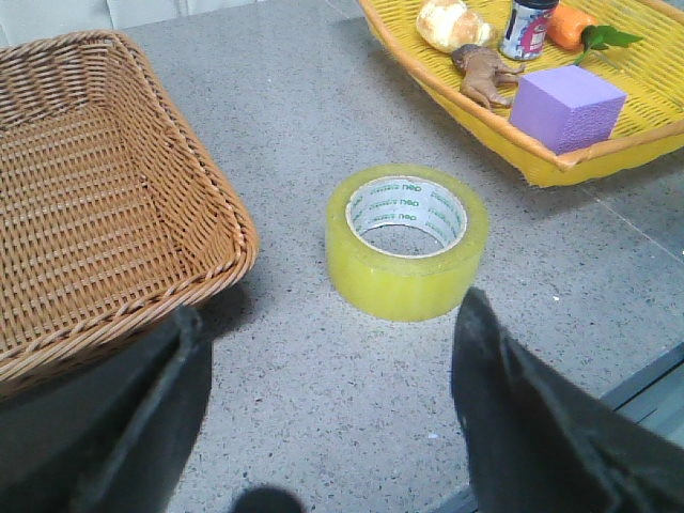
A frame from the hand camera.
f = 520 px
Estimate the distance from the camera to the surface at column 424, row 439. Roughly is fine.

29 cm.

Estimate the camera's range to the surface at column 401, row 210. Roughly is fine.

41 cm.

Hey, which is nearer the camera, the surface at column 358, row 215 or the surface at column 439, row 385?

The surface at column 439, row 385.

